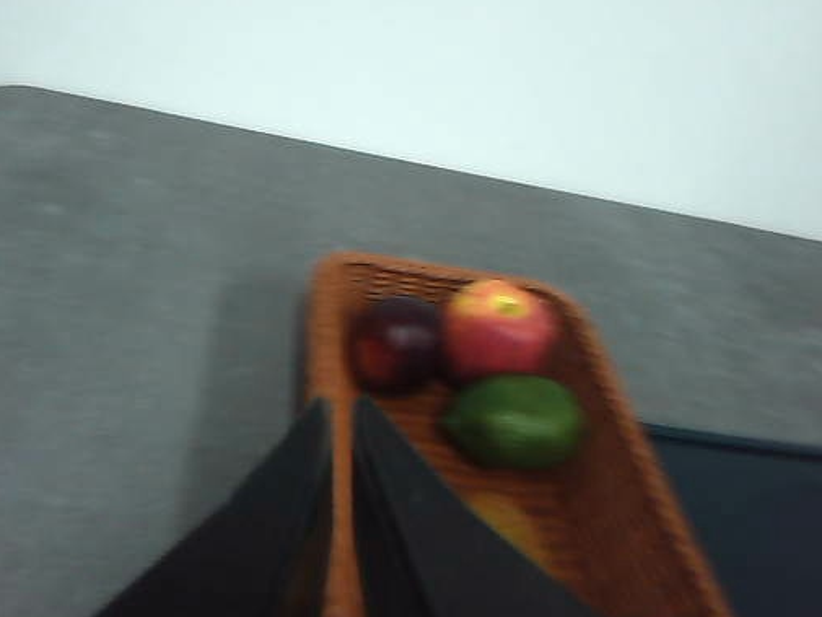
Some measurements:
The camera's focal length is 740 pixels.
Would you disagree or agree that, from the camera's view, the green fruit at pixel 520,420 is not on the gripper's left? agree
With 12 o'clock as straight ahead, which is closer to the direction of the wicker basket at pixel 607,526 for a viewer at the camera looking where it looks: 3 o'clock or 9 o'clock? 3 o'clock
